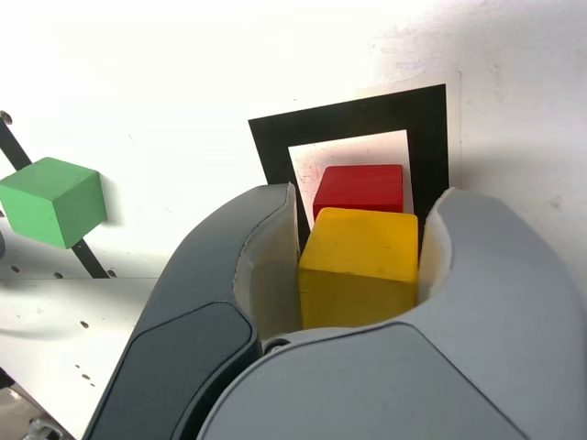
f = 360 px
Identify whichever of the spot at [27, 297] and the spot at [348, 145] lies farther from the camera. Answer in a sentence.
Answer:
In terms of distance to the camera, between the spot at [27, 297] and the spot at [348, 145] the larger belongs to the spot at [27, 297].
Identify whichever of the spot at [263, 16] and the spot at [124, 368] lies farther from the camera. Answer in a sentence.
Answer:
In terms of distance to the camera, between the spot at [263, 16] and the spot at [124, 368] the larger belongs to the spot at [263, 16].
Identify whichever of the spot at [34, 277] and the red cube at [359, 186] lies farther from the camera. Answer in a sentence.
Answer:
In terms of distance to the camera, between the spot at [34, 277] and the red cube at [359, 186] the larger belongs to the spot at [34, 277].
